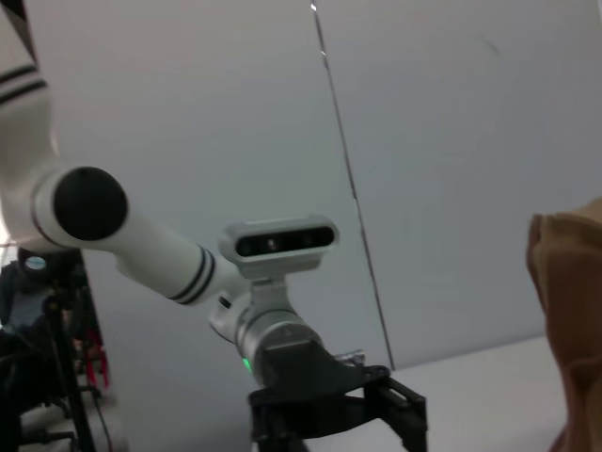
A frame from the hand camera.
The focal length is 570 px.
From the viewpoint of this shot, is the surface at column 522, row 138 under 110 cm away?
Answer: Yes
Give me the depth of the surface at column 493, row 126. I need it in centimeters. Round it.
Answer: About 84 cm
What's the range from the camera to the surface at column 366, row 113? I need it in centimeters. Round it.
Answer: About 84 cm
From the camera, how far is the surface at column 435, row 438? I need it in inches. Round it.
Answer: About 26 in
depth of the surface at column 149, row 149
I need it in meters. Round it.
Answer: About 0.86 m
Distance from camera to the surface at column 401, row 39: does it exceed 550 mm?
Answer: Yes
